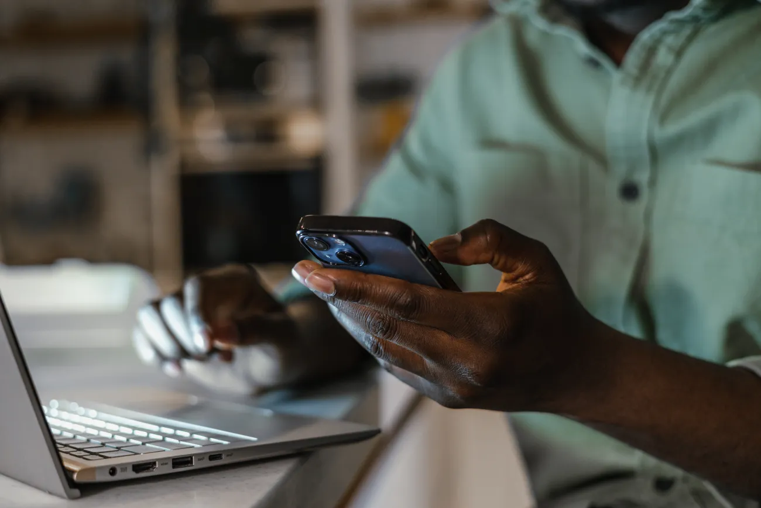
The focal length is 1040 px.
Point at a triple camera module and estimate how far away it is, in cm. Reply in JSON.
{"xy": [333, 251], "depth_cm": 58.3}
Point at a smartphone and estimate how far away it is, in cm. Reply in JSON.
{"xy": [372, 249], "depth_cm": 56.4}
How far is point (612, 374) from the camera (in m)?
0.68
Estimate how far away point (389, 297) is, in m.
0.56
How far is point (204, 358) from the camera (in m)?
0.81
